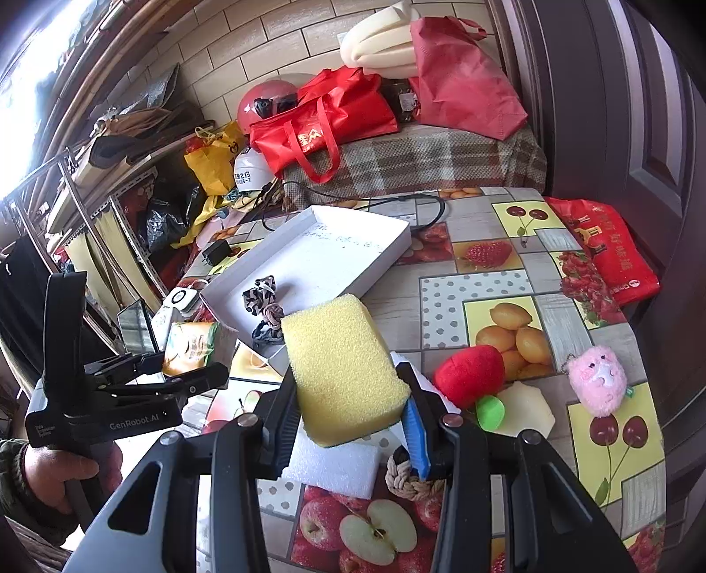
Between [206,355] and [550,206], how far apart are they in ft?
2.01

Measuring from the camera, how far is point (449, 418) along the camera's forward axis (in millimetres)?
76

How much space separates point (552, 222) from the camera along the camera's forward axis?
0.38 meters

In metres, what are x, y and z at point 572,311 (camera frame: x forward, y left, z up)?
(0.259, -0.280, -0.017)

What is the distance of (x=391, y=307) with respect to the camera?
0.36m

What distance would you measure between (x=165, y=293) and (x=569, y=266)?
1.40 metres

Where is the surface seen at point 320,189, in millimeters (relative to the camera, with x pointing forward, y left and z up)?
(745, 88, 316)

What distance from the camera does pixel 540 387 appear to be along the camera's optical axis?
221mm

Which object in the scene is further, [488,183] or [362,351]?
[488,183]

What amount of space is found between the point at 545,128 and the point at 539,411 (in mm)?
697

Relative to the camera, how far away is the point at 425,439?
0.229 ft

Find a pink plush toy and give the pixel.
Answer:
(598, 381)

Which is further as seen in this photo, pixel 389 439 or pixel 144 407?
pixel 389 439

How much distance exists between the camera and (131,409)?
106 mm

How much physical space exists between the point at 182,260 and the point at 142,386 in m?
1.24

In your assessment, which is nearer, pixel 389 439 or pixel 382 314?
pixel 389 439

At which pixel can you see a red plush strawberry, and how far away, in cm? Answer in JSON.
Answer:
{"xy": [470, 375], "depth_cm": 20.3}

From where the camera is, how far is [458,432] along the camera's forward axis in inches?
2.70

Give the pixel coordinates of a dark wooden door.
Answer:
[618,110]

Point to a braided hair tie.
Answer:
(411, 483)

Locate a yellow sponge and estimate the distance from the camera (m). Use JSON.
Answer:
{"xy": [342, 366], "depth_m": 0.108}

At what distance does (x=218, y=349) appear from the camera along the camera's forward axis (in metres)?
0.20
